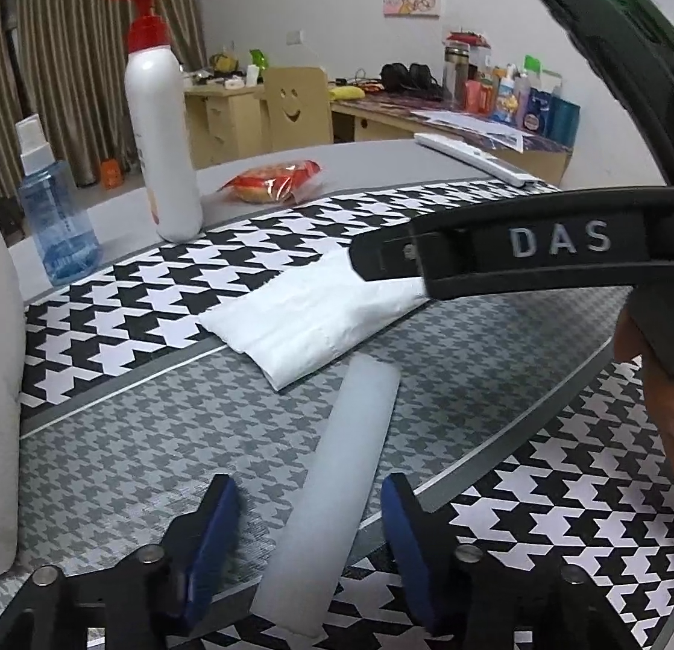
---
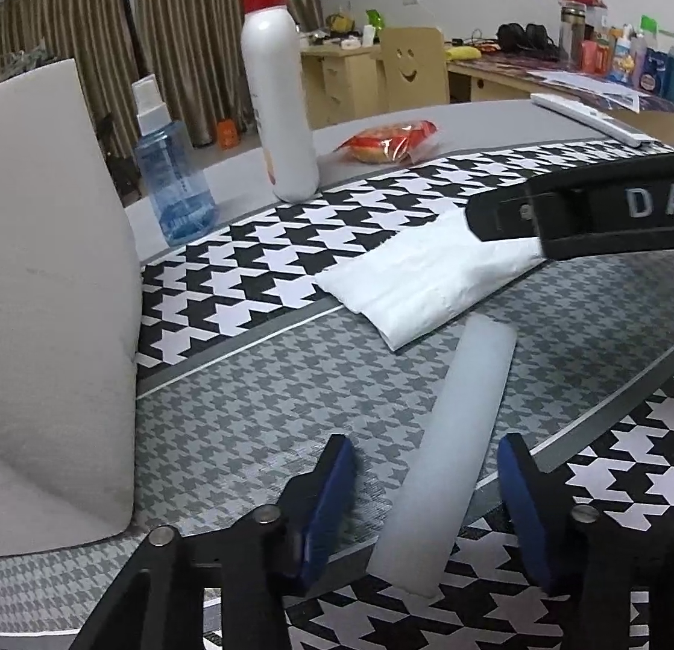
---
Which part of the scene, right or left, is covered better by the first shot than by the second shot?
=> right
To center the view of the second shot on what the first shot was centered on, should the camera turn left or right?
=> right
